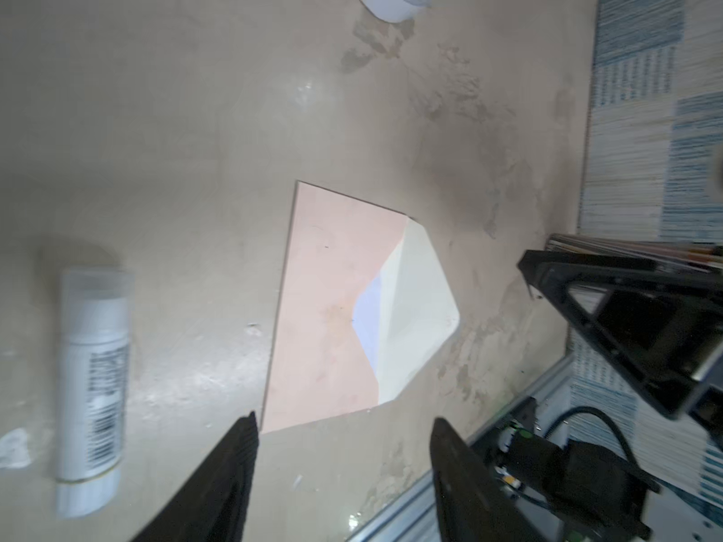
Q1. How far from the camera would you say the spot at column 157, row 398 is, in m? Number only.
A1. 0.16

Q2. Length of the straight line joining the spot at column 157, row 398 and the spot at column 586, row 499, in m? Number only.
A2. 0.43

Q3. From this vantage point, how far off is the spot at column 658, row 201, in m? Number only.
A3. 0.55

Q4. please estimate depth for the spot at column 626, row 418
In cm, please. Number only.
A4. 62

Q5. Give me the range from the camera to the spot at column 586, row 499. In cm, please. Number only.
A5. 35

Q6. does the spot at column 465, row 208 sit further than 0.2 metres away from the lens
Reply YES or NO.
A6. YES.

